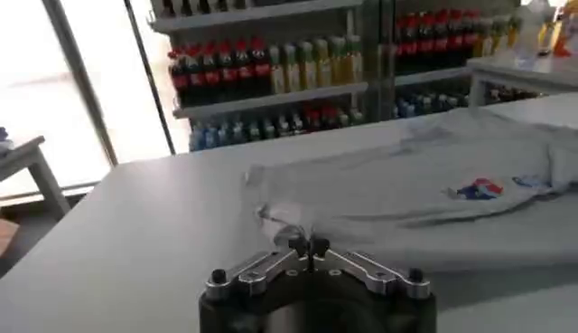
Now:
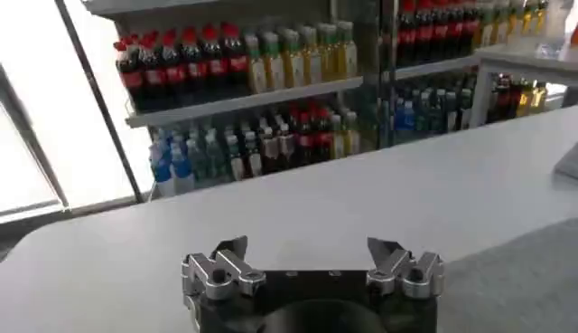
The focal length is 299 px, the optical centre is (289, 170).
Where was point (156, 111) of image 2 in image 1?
[196, 106]
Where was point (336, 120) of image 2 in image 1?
[344, 119]
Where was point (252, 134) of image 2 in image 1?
[272, 128]
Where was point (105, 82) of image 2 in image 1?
[160, 83]
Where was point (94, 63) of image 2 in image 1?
[151, 68]
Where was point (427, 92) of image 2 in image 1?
[430, 97]
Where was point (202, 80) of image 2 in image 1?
[233, 82]
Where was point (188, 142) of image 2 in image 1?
[219, 132]
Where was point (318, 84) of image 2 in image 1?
[328, 88]
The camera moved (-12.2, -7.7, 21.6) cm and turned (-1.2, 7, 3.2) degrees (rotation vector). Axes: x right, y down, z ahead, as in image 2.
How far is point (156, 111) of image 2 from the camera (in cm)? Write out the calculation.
Match in image 1: (196, 106)
Lens distortion: small
With the camera's turn undone = (196, 106) rotated by (1.2, -7, -3.2) degrees = (150, 103)
Parallax in y = 103 − 111 = -8 px, too small to triangulate
Depth by eye ≈ 104.1 cm
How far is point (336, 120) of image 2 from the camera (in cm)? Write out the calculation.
Match in image 1: (344, 119)
Lens distortion: small
With the camera's turn undone = (344, 119) rotated by (1.2, -7, -3.2) degrees = (304, 111)
Parallax in x = 304 − 336 = -32 px
Pixels from centre = 304 − 289 = 15 px
Depth = (focal length × move right − pixels from centre × move ahead) / parallax = (299 × (-12.2) − 15 × 21.6) / (-32) = (-3647.8 − 324) / (-32) = -3971.8 / (-32) = 124.1 cm
